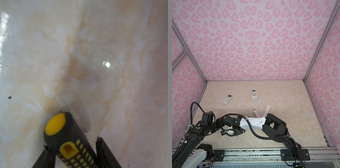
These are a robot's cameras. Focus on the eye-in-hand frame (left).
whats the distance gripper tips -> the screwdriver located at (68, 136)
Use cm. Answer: around 3.2 cm
